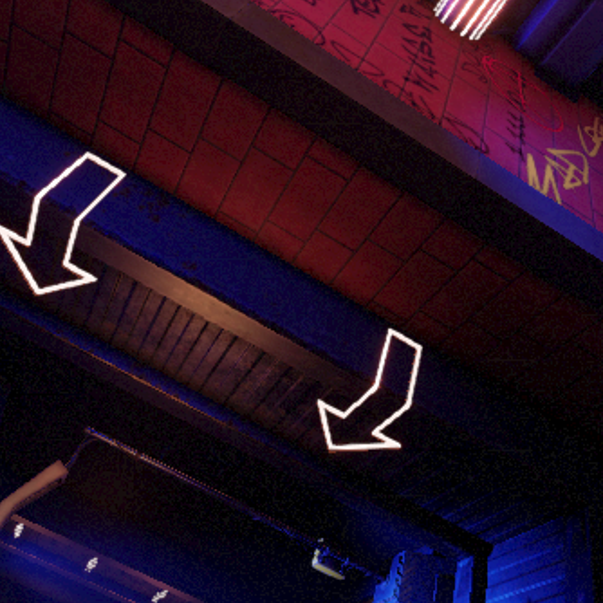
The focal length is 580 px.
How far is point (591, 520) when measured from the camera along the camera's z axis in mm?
6441

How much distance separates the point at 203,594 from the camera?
42.0 feet

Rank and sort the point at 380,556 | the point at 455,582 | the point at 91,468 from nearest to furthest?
the point at 455,582
the point at 380,556
the point at 91,468

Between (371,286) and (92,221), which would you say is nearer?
(92,221)

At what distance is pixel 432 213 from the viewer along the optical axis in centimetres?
558

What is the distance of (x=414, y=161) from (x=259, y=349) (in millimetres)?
2861

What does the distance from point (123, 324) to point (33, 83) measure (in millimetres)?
2804

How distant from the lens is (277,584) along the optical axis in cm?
1323

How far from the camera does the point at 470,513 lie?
7781 mm

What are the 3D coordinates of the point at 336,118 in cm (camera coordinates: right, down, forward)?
(33, -163, 497)

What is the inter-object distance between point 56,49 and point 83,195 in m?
1.41

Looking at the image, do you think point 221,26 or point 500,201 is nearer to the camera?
point 221,26

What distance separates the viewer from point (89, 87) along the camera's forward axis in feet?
19.1

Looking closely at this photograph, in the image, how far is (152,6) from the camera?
4.79 metres

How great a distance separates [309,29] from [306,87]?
1.06 m

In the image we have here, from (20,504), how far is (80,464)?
14.3 ft

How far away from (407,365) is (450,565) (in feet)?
13.1

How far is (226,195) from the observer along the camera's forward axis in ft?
20.5

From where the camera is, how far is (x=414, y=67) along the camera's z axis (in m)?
6.09

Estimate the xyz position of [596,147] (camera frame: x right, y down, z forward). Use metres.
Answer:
(3.96, -2.08, 7.23)

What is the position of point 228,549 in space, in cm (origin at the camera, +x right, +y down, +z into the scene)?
(-143, 505, 1267)

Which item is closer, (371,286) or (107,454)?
(371,286)

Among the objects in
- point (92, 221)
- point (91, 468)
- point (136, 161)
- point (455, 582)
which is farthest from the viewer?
point (91, 468)
